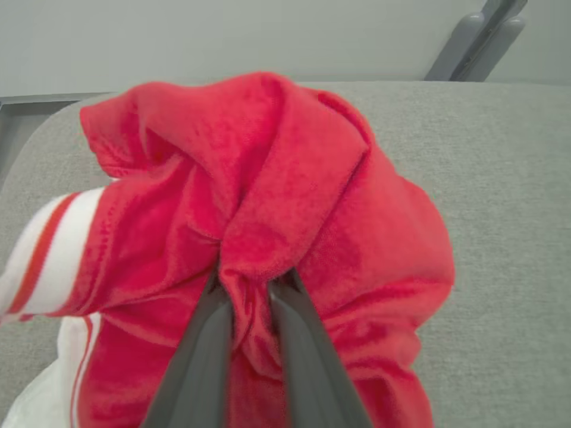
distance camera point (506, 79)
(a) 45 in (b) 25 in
(b)

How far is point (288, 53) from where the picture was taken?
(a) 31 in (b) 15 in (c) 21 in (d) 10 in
(c)

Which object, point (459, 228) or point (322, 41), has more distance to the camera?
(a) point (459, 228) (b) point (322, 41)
(b)

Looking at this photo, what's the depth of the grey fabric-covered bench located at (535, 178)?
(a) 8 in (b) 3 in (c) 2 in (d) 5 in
(a)

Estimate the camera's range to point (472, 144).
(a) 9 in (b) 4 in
(a)

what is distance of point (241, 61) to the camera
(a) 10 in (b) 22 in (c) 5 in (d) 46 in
(b)

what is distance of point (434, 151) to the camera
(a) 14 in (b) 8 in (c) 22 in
(b)

